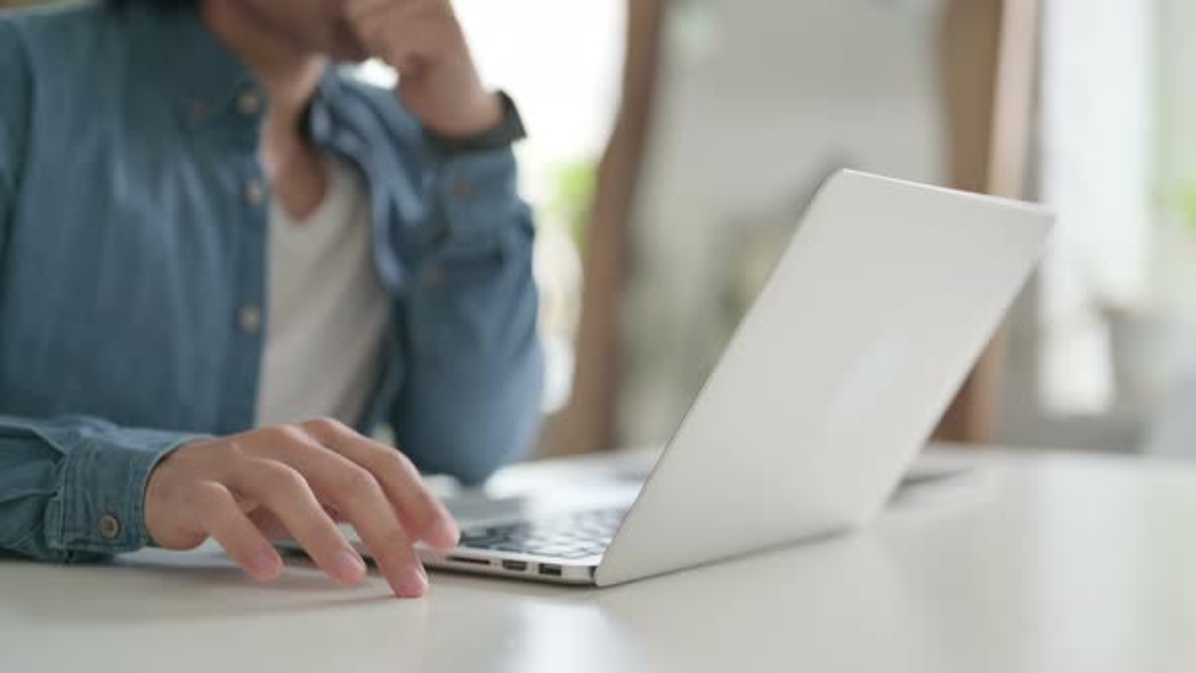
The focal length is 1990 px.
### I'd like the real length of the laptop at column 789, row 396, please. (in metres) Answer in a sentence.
Physically, the laptop at column 789, row 396 is about 0.325 metres in length.

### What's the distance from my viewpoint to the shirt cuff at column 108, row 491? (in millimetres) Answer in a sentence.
The shirt cuff at column 108, row 491 has a depth from the camera of 938 millimetres.

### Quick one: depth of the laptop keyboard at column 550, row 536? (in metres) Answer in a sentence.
Relative to the camera, the laptop keyboard at column 550, row 536 sits at a depth of 1.021 metres.

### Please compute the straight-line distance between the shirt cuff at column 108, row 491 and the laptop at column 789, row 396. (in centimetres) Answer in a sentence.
Between the shirt cuff at column 108, row 491 and the laptop at column 789, row 396, the distance is 32.3 centimetres.

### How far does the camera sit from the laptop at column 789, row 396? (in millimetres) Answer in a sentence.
From the viewpoint of this photo, the laptop at column 789, row 396 is 934 millimetres away.

